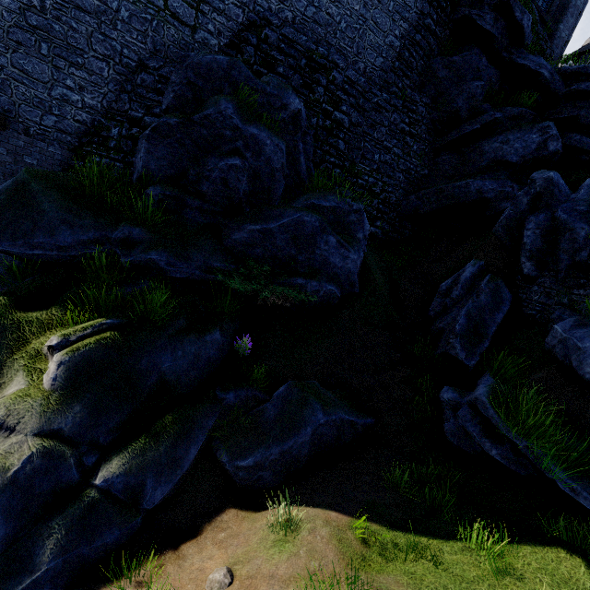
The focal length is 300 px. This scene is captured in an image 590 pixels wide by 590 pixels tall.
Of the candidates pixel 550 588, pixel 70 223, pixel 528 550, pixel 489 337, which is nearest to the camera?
pixel 550 588

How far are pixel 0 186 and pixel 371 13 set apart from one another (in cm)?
1435

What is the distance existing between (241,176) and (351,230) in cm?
425

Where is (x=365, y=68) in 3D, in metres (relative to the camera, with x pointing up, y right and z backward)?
(9.71, 3.03, -12.66)

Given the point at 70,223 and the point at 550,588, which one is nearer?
the point at 550,588

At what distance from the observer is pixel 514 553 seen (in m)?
4.32

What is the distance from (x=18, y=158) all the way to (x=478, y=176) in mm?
17436

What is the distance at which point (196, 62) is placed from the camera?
27.9 ft

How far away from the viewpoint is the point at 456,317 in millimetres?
9008

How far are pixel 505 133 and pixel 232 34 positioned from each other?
1213 cm

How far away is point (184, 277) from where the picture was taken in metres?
7.22

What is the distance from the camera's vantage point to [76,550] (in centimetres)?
407

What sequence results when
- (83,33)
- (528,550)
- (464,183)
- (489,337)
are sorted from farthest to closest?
1. (464,183)
2. (83,33)
3. (489,337)
4. (528,550)

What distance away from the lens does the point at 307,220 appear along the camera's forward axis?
330 inches

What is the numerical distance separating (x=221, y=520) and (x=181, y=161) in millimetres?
8542

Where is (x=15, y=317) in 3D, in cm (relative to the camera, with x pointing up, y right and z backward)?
(-40, -491, -518)

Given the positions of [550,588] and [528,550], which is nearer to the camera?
[550,588]

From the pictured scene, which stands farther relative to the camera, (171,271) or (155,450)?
(171,271)

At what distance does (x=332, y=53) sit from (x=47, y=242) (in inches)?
476

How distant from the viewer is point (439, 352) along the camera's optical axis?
889 cm

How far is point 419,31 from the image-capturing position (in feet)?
42.3

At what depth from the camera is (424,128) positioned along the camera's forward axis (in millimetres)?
14078

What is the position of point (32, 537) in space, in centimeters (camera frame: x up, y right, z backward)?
(-322, -348, -391)
